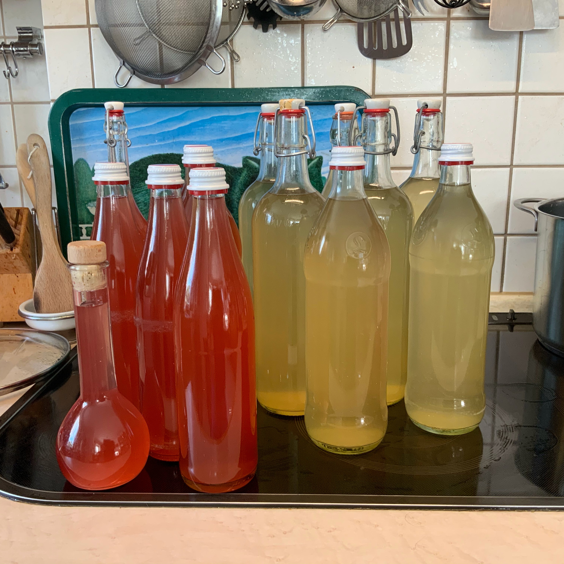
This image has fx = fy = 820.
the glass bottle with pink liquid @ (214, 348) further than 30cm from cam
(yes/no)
Yes.
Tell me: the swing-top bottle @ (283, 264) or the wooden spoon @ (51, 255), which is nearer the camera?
The swing-top bottle.
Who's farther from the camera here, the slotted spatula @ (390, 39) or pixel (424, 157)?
The slotted spatula @ (390, 39).
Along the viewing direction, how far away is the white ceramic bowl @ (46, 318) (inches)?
40.7in.
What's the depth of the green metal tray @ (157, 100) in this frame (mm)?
1070mm.
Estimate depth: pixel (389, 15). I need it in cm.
105.0cm.
